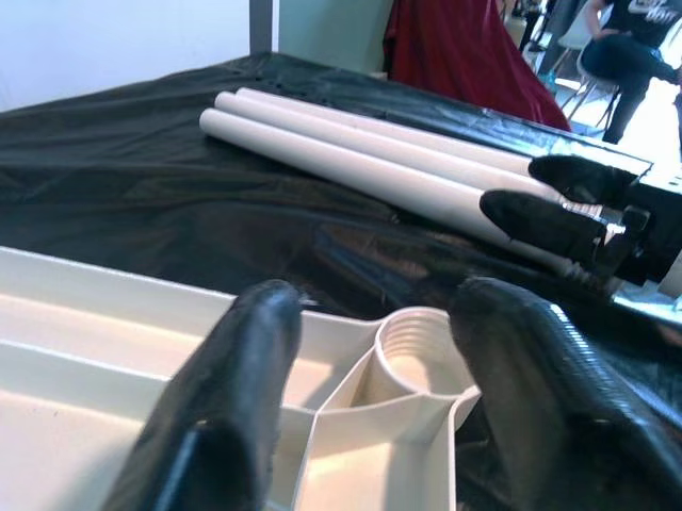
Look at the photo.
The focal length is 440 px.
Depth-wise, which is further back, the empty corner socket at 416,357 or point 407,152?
Point 407,152
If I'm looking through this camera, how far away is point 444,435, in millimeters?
177 millimeters
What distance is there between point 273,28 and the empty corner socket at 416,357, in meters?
0.732 meters
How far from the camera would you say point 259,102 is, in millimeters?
442 millimeters
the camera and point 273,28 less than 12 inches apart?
No
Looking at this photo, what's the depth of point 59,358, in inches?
6.5 inches
